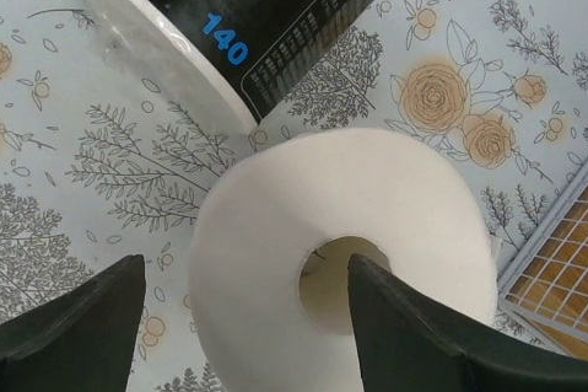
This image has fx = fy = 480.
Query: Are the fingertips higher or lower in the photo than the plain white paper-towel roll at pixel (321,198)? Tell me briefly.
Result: The fingertips are lower in the photo.
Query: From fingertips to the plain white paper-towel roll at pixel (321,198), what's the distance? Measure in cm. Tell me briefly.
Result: About 3.6cm straight-line.
